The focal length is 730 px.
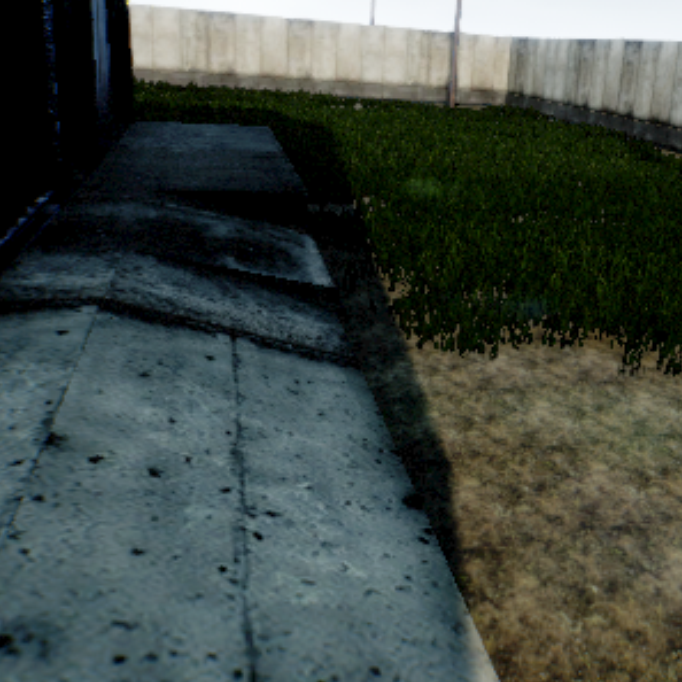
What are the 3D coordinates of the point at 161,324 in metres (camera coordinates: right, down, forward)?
(-1.40, -0.18, 6.37)

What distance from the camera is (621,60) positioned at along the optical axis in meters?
26.4

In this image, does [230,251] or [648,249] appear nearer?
[230,251]

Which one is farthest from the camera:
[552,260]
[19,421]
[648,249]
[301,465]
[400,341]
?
[648,249]

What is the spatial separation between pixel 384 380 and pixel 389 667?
3.32 m

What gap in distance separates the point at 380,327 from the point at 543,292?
2.21 m

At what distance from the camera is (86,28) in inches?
496

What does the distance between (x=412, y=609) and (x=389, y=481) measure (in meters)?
1.23

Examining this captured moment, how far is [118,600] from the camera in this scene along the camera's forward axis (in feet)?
11.4

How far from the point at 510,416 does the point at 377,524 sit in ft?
6.27

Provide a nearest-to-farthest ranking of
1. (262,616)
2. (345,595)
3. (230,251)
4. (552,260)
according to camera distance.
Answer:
(262,616)
(345,595)
(230,251)
(552,260)

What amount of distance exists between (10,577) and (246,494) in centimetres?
132

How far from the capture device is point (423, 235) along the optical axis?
31.8ft

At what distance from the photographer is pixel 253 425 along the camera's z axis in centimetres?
527

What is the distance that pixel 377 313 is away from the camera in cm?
822

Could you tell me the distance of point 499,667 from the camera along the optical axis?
12.3ft

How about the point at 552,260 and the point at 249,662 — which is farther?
the point at 552,260

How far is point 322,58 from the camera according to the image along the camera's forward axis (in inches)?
1421

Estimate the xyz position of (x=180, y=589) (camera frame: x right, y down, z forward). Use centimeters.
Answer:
(-68, 107, 365)

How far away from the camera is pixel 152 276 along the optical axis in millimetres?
7382

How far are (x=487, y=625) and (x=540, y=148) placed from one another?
57.8 ft

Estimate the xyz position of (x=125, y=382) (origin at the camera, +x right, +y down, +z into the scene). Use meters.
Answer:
(-1.38, 0.23, 5.28)

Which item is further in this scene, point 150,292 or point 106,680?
point 150,292
